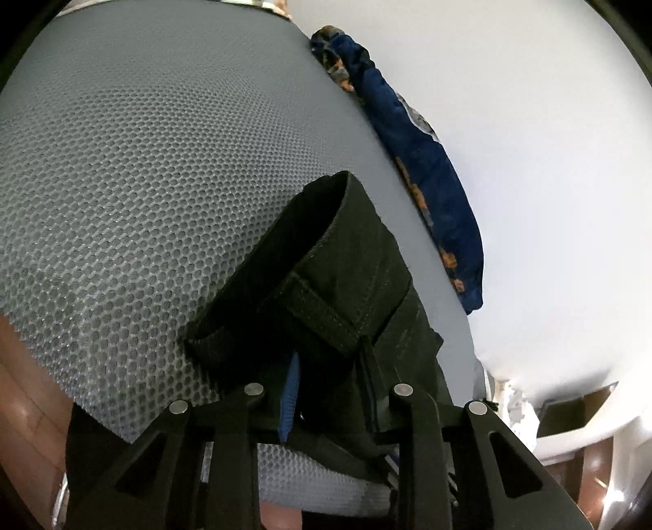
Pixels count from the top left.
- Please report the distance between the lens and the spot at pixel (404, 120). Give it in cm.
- About 39.9 cm.
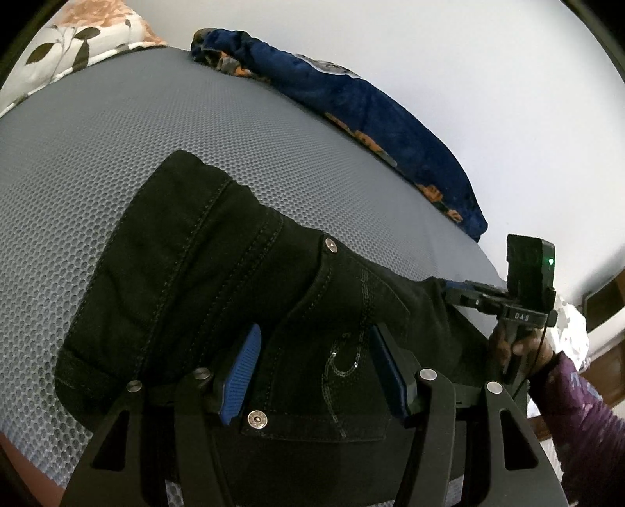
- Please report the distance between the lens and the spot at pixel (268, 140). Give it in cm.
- About 25.6 cm.
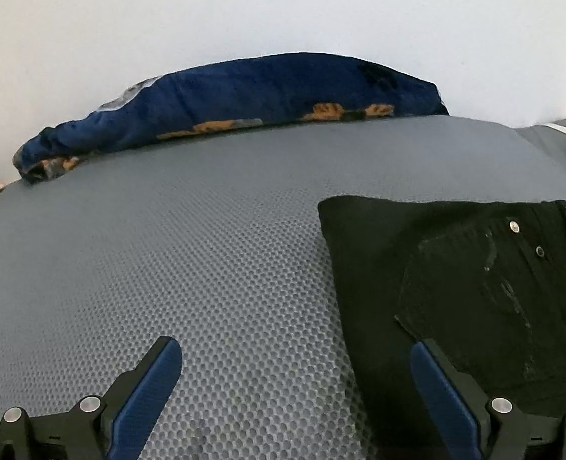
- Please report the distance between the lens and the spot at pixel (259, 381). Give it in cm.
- About 17.2 cm.
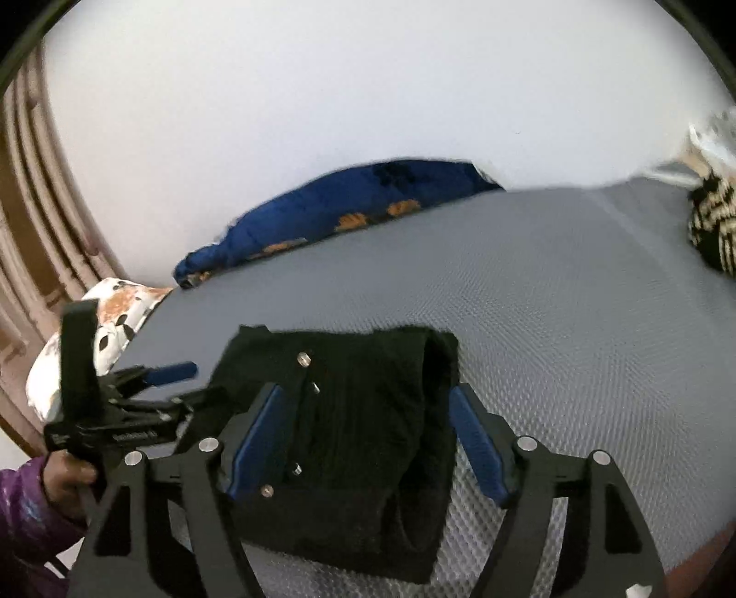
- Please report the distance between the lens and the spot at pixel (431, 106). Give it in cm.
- About 44.2 cm.
